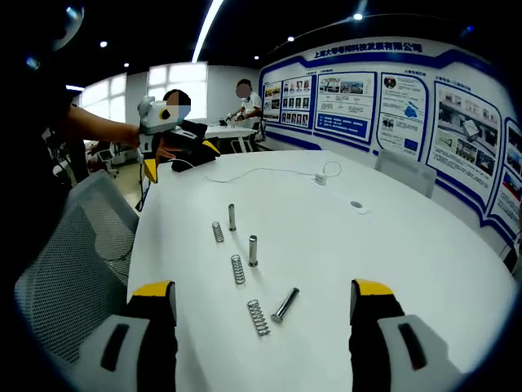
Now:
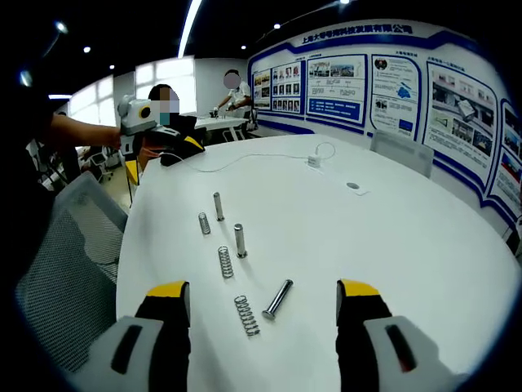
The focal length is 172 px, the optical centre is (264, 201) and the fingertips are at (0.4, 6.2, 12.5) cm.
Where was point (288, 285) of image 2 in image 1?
[295, 293]
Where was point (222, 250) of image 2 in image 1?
[235, 258]
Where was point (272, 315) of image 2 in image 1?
[280, 319]
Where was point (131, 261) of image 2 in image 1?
[143, 263]
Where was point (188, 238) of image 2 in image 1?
[201, 245]
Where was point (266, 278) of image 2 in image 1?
[275, 286]
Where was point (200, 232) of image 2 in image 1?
[213, 240]
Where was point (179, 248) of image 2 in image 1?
[193, 254]
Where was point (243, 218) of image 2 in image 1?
[254, 229]
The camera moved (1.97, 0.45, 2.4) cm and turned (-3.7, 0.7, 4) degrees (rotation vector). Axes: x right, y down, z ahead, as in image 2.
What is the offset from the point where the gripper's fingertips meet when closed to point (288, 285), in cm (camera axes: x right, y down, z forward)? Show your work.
Match in image 1: (295, 293)
Lens distortion: too large to triangulate
Depth ≈ 19.8 cm
Right of the camera ≈ 3.1 cm
Down from the camera ≈ 10.6 cm
Offset = (right, down, depth) - fingertips = (3.1, 10.6, 19.8) - (0.4, 6.2, 12.5) = (2.7, 4.4, 7.3) cm
Is that point where the fingertips would close? no
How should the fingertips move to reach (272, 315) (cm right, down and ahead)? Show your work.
Match in image 1: (280, 319)
Lens distortion: too large to triangulate
Depth ≈ 16.2 cm
Right of the camera ≈ 1.0 cm
Down from the camera ≈ 12.7 cm
Offset = (right, down, depth) - fingertips = (1.0, 12.7, 16.2) - (0.4, 6.2, 12.5) = (0.6, 6.5, 3.7) cm
Is that point where the fingertips would close? no
